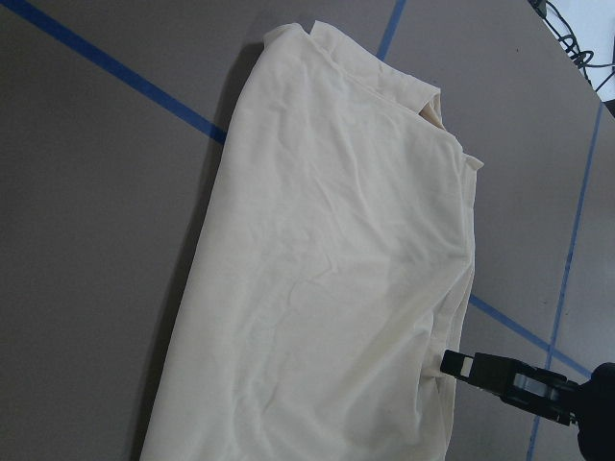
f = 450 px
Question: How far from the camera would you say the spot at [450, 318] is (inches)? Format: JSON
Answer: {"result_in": 17.6}

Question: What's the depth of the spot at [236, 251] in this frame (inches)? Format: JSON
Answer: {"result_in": 12.4}

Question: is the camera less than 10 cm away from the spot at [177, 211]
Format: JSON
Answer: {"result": false}

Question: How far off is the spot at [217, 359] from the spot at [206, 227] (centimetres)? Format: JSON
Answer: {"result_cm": 9.0}

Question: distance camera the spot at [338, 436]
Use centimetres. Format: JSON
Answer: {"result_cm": 36.9}

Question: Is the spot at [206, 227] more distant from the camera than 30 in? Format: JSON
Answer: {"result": false}

